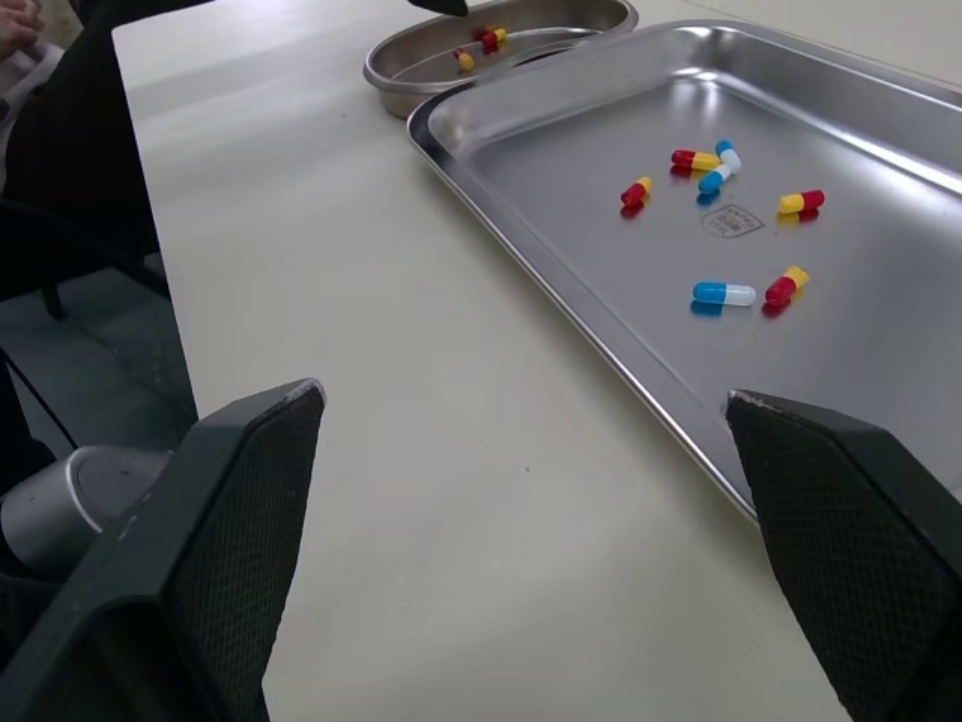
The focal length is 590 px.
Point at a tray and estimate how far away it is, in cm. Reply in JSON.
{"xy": [538, 146], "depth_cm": 31.3}
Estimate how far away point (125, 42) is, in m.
0.563
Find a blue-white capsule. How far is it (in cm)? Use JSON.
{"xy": [710, 292], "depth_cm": 21.3}
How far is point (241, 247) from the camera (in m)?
0.288
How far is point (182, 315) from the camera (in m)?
0.257
